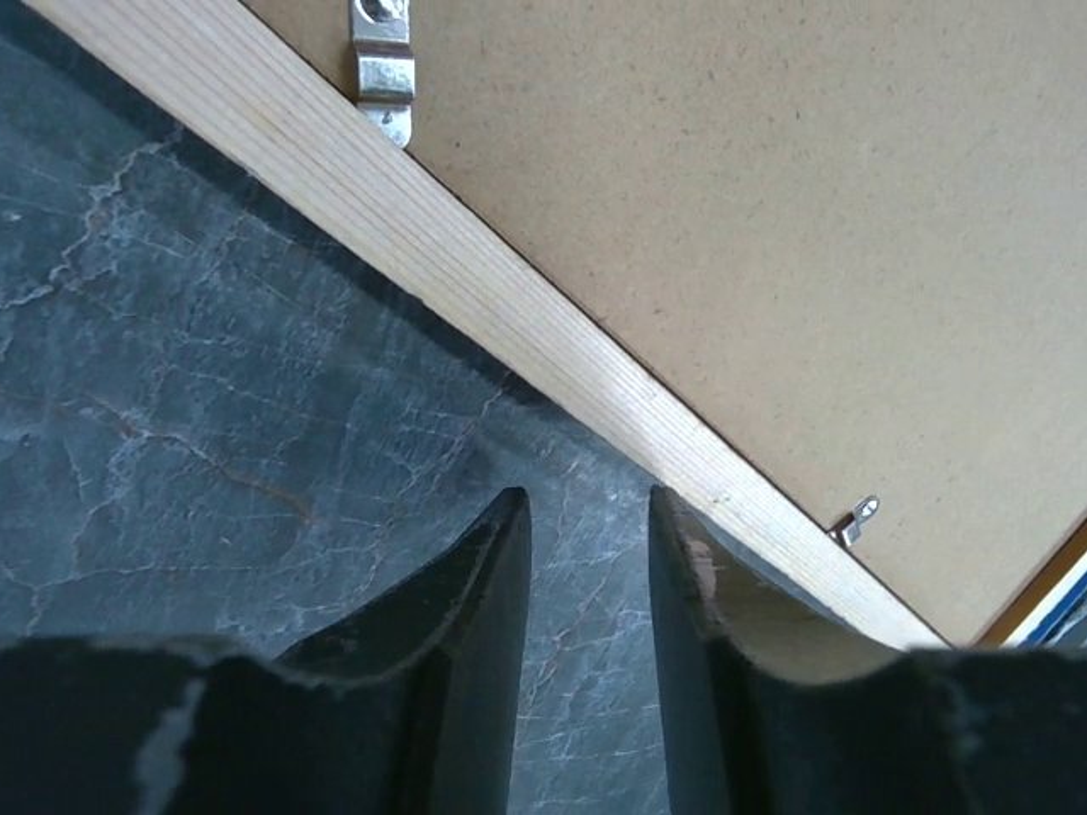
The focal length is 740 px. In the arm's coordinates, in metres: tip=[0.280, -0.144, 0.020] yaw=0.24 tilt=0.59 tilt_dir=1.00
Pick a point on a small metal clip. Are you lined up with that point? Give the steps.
Small metal clip: at (846, 527)
Going straight down, the gripper lands at: (559, 468)
Gap right in the picture ≈ 0.082 m
Gap up in the picture ≈ -0.039 m
Picture right, in the arm's axes = (cos(yaw), sin(yaw)) = (cos(0.24), sin(0.24)) = (0.971, 0.238)
Picture up, in the arm's axes = (-sin(yaw), cos(yaw)) = (-0.238, 0.971)
Move = gap right · picture right + gap up · picture up = 0.082 · (0.971, 0.238) + (-0.039) · (-0.238, 0.971) = (0.089, -0.018) m
Goal = tip + move = (0.280, -0.144) + (0.089, -0.018) = (0.369, -0.162) m
Distance to move = √(0.089² + (-0.018)²) = 0.091 m
Lined up (within 0.02 m)? 0.091 ≥ 0.02, so no
